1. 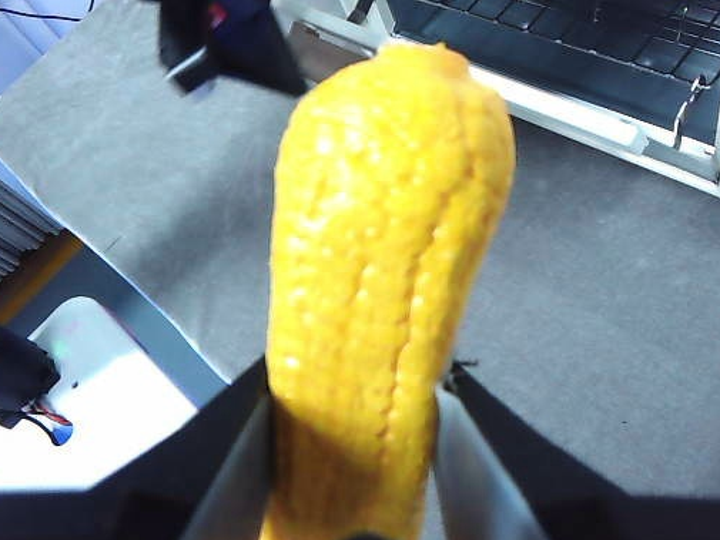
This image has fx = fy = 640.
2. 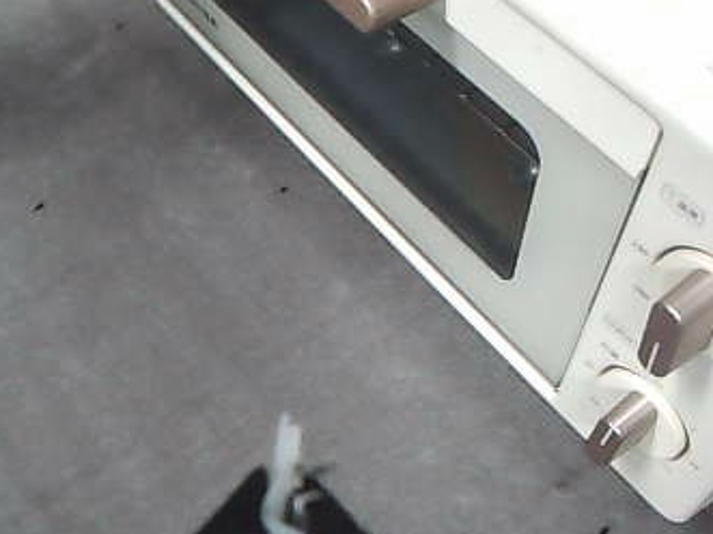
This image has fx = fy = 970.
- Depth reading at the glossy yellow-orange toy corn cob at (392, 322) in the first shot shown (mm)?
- 101 mm
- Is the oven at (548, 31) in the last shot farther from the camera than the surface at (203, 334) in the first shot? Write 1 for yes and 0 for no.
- 0
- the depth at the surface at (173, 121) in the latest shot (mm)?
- 504 mm
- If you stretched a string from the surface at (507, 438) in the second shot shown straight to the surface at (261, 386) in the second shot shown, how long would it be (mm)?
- 108 mm
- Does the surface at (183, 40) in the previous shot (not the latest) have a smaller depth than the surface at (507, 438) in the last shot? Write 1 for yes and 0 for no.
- 1
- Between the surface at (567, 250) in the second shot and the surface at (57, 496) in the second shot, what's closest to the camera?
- the surface at (567, 250) in the second shot
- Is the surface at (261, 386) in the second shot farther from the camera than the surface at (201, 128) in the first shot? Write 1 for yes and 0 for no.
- 0
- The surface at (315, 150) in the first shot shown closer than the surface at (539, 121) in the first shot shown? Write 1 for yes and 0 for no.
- 1
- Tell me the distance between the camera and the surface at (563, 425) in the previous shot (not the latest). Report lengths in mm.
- 378 mm
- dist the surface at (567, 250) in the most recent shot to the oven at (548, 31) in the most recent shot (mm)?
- 85 mm
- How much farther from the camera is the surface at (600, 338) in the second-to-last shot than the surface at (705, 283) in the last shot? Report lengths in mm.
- 134 mm
